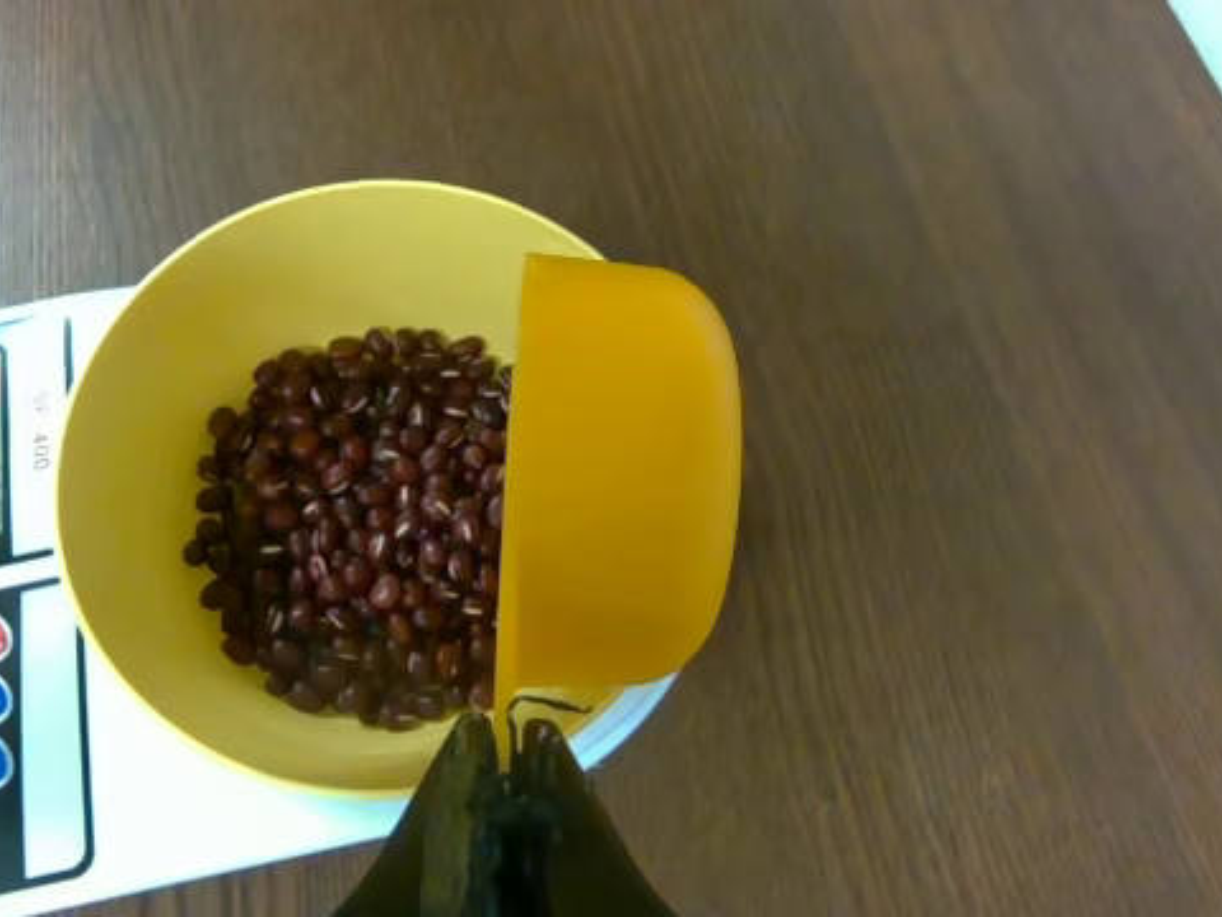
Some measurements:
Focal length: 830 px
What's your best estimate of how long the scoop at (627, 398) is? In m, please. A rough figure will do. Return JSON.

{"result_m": 0.06}

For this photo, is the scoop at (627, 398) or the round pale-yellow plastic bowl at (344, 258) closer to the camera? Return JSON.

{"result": "scoop"}

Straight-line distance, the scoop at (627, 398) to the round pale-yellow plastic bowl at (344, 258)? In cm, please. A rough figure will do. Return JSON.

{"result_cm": 10}

